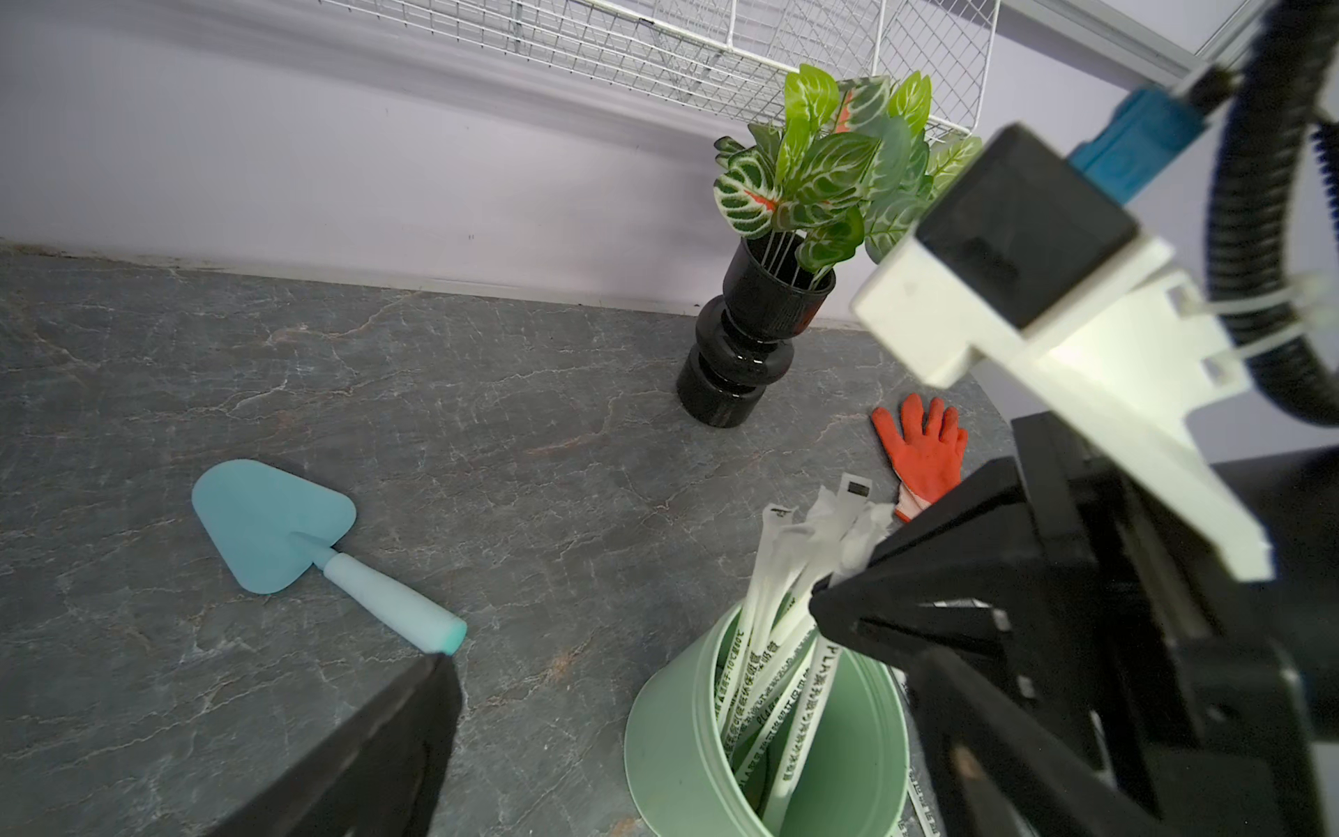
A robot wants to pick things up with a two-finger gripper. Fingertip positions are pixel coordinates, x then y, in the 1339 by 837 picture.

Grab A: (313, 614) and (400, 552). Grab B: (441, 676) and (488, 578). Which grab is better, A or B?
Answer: A

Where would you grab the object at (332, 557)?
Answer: [[305, 622], [372, 531]]

